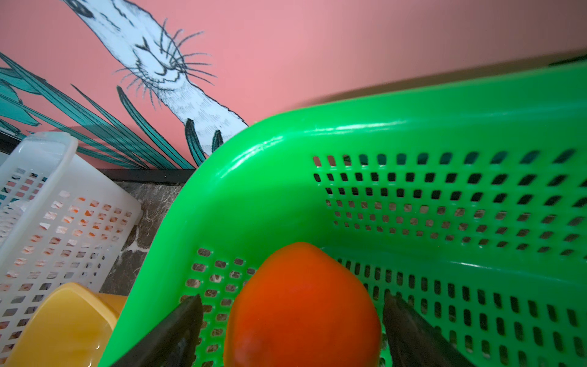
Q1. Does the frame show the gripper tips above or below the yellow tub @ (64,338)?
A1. In the frame, the gripper tips are above the yellow tub @ (64,338).

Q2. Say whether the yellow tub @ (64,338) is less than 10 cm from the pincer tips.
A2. No

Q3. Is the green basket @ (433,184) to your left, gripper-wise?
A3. No

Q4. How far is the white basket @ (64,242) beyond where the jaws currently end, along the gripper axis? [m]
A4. 0.102 m along the approach axis.

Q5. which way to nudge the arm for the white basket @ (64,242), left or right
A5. I'd say left.

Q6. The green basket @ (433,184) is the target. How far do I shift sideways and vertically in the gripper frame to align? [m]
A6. Move 0.061 m to the right and 0.050 m up.

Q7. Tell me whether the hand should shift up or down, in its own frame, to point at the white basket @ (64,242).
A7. In the gripper's frame, the vertical direction toward the white basket @ (64,242) is down.

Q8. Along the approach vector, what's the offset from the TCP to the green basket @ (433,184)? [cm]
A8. The green basket @ (433,184): 1.8 cm.

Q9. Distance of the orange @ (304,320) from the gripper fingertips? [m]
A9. That's about 0.017 m.

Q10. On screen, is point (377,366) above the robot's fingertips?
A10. No.

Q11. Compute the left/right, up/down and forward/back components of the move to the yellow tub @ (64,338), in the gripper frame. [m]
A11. In the end effector's own frame, reaching the yellow tub @ (64,338) takes a move of 0.226 m to the left, 0.126 m down and 0.055 m forward.

